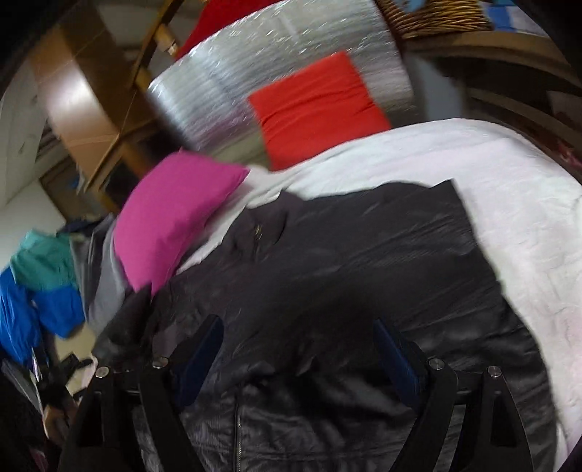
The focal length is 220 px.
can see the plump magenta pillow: yep
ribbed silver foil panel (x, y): 255,76
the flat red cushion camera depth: 22.7 inches
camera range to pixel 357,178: 14.7 inches
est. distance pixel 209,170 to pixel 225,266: 9.2 inches
